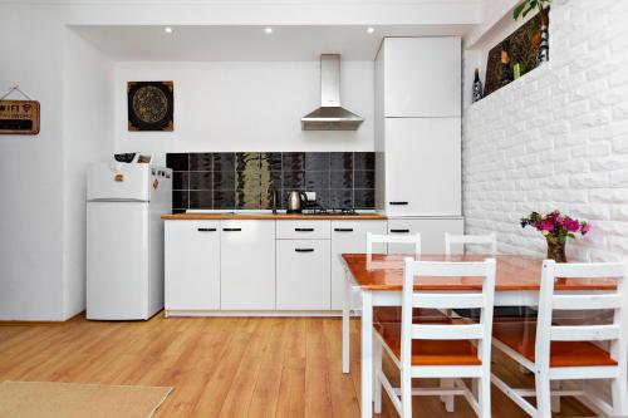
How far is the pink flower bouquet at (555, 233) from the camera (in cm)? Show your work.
Opposite edges: (519, 222), (566, 257)
Actual size ~ 29.6 cm
Size in the image = sqrt((566 - 519)**2 + (257 - 222)**2) = 59 px
Focal length ~ 430 px
Distance = focal length * actual size / size in the image = 430 * 29.6 / 59 = 215.7 cm
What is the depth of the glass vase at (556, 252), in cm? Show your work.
Opposite edges: (557, 239), (558, 262)
Actual size ~ 11.7 cm
Size in the image = sqrt((558 - 557)**2 + (262 - 239)**2) = 23 px
Distance = focal length * actual size / size in the image = 430 * 11.7 / 23 = 218.7 cm
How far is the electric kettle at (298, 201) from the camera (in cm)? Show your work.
Opposite edges: (297, 190), (297, 213)
Actual size ~ 22.8 cm
Size in the image = 213 - 190 = 23 px
Distance = focal length * actual size / size in the image = 430 * 22.8 / 23 = 426.3 cm
